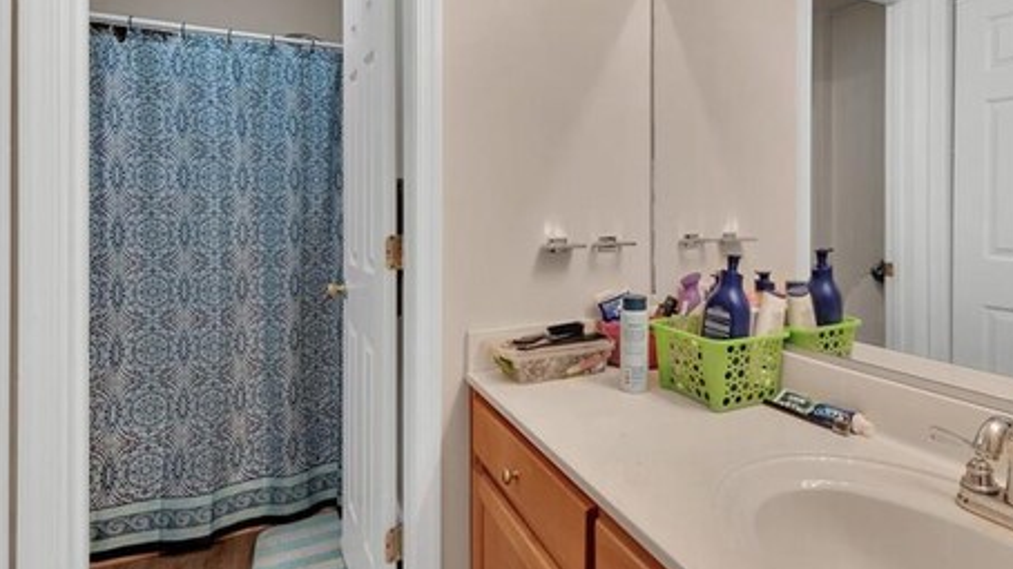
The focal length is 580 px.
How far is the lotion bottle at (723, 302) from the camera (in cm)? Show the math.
Opposite edges: (728, 255), (728, 339)
True span ≈ 16.5 cm
Apparent span = 339 − 255 = 84 px
Distance from the camera = focal length × true span / apparent span = 580 × 16.5 / 84 = 113.9 cm
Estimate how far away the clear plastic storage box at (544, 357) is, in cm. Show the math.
Opposite edges: (492, 358), (611, 354)
True span ≈ 26.4 cm
Apparent span = √((611 − 492)² + (358 − 354)²) = 119 px
Distance from the camera = focal length × true span / apparent span = 580 × 26.4 / 119 = 128.7 cm
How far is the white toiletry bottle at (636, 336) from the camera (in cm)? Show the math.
Opposite edges: (635, 293), (635, 392)
True span ≈ 20.6 cm
Apparent span = 392 − 293 = 99 px
Distance from the camera = focal length × true span / apparent span = 580 × 20.6 / 99 = 120.7 cm
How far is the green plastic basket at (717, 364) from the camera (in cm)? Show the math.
Opposite edges: (655, 352), (782, 377)
True span ≈ 25.0 cm
Apparent span = √((782 − 655)² + (377 − 352)²) = 129 px
Distance from the camera = focal length × true span / apparent span = 580 × 25.0 / 129 = 112.4 cm
